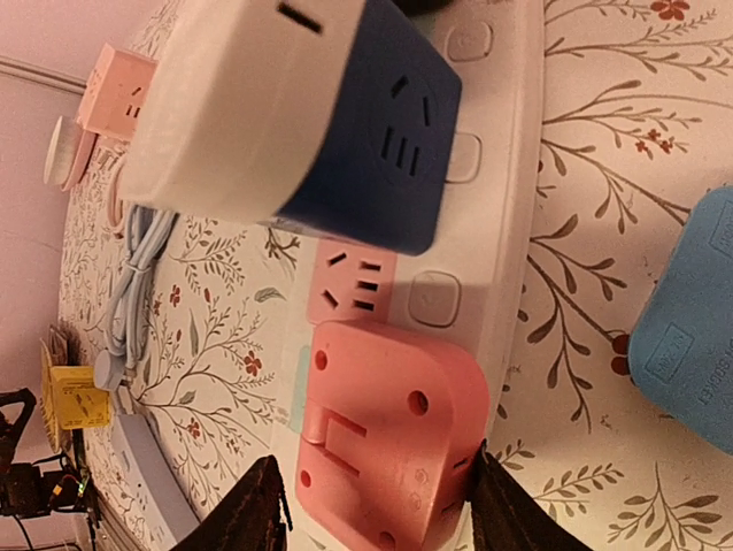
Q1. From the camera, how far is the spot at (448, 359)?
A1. 3.3 in, roughly.

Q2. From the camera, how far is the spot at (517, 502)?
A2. 2.6 in, roughly.

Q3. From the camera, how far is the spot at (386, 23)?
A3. 3.0 in, roughly.

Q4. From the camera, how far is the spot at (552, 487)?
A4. 4.3 in, roughly.

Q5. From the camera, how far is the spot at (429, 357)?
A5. 3.3 in, roughly.

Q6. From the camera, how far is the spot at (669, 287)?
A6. 3.2 in, roughly.

